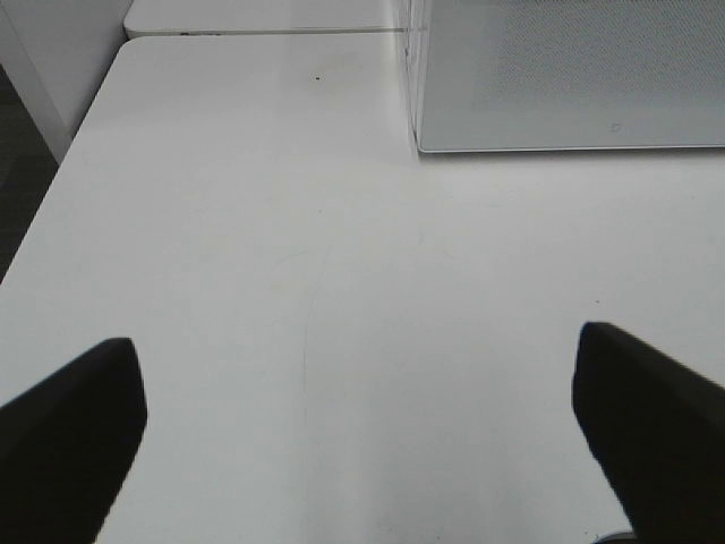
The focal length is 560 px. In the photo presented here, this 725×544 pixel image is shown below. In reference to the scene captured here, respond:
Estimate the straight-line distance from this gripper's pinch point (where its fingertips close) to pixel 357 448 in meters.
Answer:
0.26

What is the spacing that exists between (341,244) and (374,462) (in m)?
0.19

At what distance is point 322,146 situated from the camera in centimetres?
56.9

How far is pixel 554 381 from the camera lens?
1.293 ft

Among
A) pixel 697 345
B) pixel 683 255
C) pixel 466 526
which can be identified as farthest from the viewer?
pixel 683 255

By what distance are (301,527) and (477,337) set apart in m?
0.18

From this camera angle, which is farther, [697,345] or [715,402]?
[697,345]

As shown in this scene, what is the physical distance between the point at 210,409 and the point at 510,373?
0.692 feet

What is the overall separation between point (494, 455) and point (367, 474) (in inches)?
3.24

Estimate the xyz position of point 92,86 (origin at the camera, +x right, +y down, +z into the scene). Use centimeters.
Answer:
(-30.7, -18.4, 64.6)

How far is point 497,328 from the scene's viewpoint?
0.42 metres

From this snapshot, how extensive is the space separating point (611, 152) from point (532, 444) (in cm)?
31.8

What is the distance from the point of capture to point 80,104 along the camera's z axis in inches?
24.51

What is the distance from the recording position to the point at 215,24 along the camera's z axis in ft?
2.40

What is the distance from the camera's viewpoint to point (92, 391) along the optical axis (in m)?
0.10

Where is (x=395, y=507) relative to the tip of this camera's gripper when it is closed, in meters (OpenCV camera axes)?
(0.022, 0.126, 0.220)

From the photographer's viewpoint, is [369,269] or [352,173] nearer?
[369,269]

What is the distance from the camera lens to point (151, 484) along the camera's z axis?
353 mm

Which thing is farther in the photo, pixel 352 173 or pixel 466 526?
pixel 352 173

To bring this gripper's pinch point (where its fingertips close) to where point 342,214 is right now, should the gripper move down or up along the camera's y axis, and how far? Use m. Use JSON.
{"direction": "up", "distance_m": 0.061}

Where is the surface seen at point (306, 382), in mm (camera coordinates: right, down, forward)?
(-38, 96, 396)

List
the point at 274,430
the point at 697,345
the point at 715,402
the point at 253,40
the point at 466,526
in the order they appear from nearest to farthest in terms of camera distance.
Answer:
1. the point at 715,402
2. the point at 466,526
3. the point at 274,430
4. the point at 697,345
5. the point at 253,40

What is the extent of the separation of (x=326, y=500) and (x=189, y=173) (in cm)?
33.5

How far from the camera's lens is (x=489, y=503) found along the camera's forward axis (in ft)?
1.12

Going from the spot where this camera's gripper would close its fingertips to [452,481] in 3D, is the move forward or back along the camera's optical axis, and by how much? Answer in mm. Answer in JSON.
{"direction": "forward", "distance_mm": 230}

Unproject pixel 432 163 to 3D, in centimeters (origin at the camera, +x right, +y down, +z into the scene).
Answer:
(7.0, -8.1, 54.6)

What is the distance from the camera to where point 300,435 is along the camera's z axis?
0.37m
